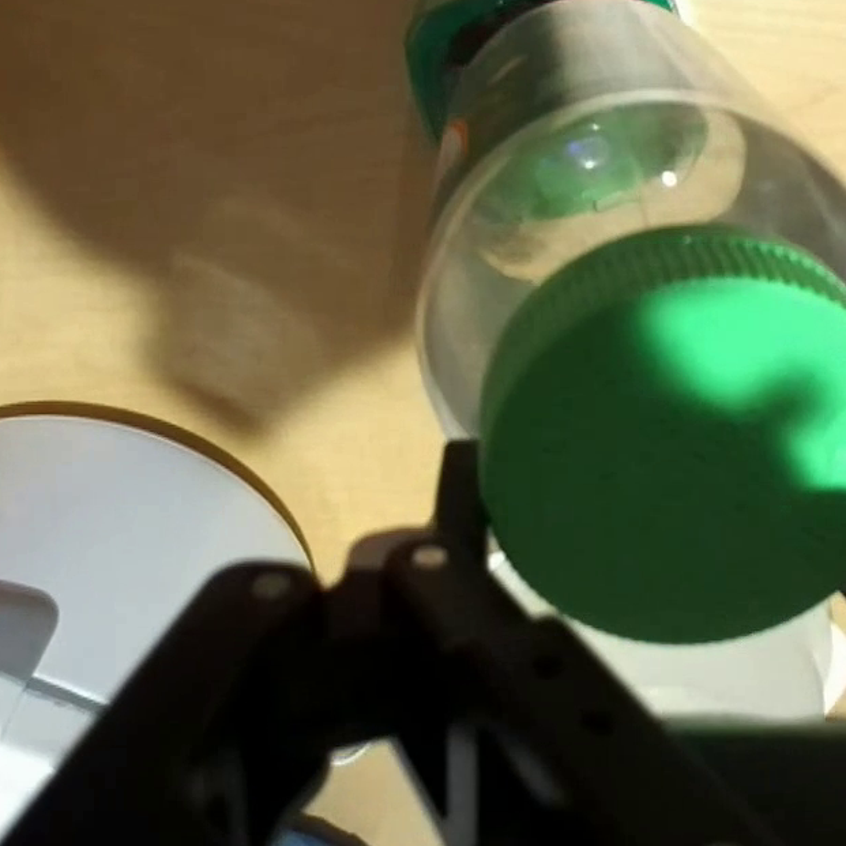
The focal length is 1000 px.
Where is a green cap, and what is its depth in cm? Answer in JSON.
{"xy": [703, 410], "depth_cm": 12.7}
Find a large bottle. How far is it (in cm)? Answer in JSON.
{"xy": [655, 315], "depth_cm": 12.2}
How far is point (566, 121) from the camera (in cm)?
15.6
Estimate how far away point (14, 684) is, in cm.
38.9
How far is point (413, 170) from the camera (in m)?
0.500
